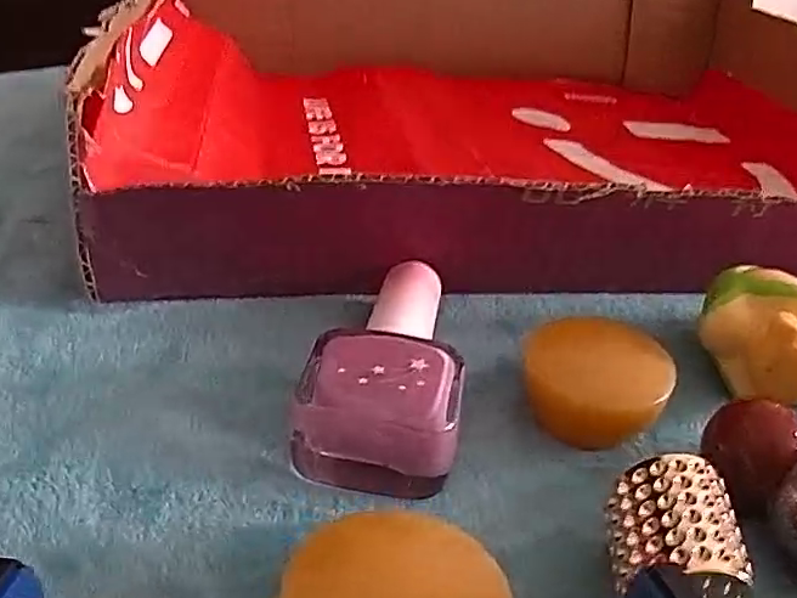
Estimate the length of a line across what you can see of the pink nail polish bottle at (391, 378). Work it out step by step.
Actual span: about 3.4 cm
Endpoints: (304, 370), (461, 385)
Span in pixels = sqrt((461 - 304)^2 + (385 - 370)^2) = 158 px
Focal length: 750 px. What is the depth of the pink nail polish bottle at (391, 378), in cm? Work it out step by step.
Depth = focal length * actual span / span in pixels = 750 * 3.4 / 158 = 16.1 cm
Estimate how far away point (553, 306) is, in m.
0.219
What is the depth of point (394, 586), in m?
0.113
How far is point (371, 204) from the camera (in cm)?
19.0
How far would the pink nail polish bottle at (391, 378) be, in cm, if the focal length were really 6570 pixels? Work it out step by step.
Depth = focal length * actual span / span in pixels = 6570 * 3.4 / 158 = 141.4 cm
